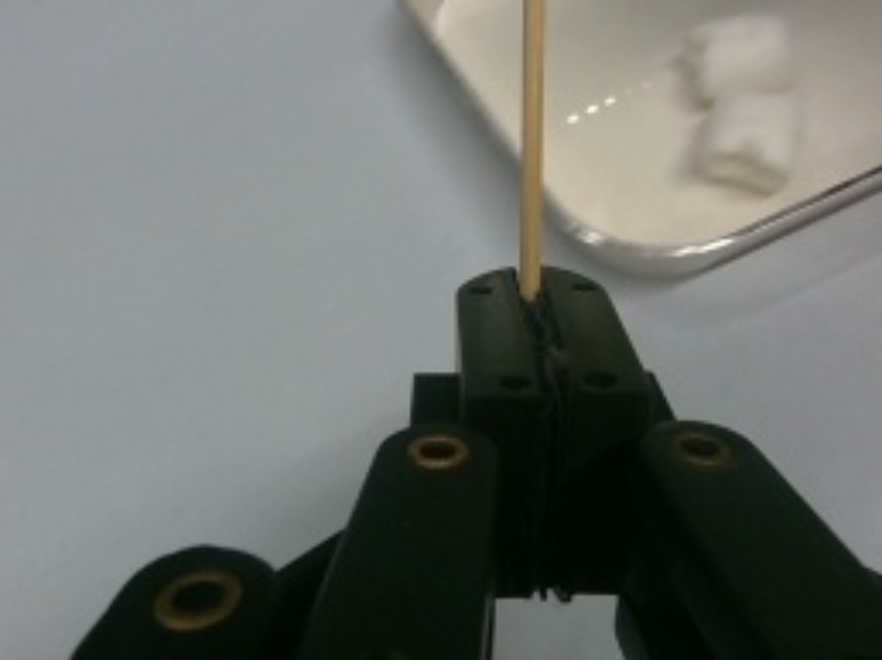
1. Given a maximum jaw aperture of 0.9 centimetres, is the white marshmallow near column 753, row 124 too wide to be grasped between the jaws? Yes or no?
Yes
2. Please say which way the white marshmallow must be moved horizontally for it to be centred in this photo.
Left
